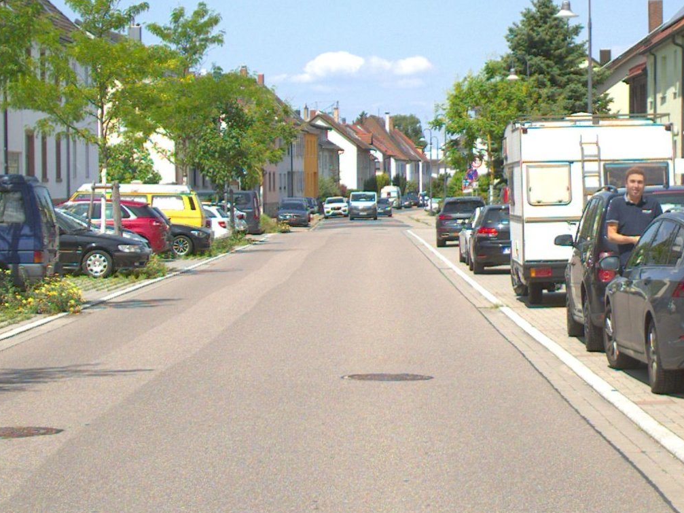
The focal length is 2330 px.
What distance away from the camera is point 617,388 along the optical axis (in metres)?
20.0

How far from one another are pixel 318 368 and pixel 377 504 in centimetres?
1051

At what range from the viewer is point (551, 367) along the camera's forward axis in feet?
75.9

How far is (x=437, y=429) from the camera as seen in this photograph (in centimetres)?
1647

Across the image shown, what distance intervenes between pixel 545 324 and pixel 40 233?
8132 millimetres

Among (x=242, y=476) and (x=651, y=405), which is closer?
(x=242, y=476)

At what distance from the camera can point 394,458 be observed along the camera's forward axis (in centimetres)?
1442

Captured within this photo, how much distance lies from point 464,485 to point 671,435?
3321 mm

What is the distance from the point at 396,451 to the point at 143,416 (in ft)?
9.81

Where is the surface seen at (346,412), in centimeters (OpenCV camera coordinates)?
(4, 119, 1783)

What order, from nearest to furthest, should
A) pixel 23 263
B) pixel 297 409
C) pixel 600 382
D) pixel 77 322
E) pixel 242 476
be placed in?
1. pixel 242 476
2. pixel 297 409
3. pixel 600 382
4. pixel 77 322
5. pixel 23 263

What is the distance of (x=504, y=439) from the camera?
15.7m

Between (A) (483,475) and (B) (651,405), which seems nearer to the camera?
(A) (483,475)

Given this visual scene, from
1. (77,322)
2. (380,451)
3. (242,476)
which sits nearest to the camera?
(242,476)

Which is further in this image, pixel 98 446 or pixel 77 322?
pixel 77 322

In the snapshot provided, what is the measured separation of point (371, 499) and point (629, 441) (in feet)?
12.8

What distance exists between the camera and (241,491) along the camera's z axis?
12.6 metres

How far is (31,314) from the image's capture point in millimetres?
33104

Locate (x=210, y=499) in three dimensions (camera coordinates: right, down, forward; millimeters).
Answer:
(-689, 1269, 12264)

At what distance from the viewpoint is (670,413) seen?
17.7 m

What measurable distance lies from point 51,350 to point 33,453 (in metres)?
11.5

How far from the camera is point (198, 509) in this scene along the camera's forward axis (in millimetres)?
11784

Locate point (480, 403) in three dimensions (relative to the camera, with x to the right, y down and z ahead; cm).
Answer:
(112, 118, 1882)
